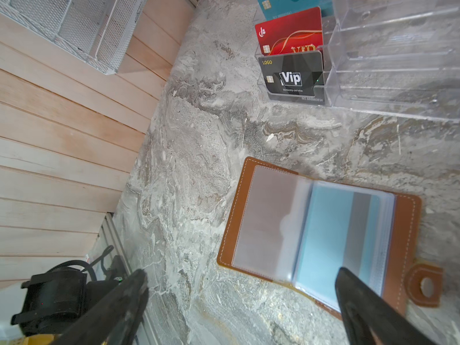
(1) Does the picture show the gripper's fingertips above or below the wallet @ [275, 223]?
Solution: Below
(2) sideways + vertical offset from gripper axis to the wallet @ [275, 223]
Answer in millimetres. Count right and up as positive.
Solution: 37, -45
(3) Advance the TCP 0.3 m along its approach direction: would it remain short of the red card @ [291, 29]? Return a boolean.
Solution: False
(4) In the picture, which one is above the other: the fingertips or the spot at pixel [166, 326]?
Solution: The fingertips
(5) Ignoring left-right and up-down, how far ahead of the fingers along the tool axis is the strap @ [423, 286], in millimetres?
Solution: 5
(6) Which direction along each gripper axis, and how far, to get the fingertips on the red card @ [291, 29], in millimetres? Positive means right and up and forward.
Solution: 57, 119, 180
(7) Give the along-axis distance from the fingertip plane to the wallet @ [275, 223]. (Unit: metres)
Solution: 0.087
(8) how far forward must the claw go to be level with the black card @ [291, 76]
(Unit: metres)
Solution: 0.185
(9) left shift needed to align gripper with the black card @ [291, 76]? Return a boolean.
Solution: False
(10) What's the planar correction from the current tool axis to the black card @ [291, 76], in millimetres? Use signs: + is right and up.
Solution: 63, 78
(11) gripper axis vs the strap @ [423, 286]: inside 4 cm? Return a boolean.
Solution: False
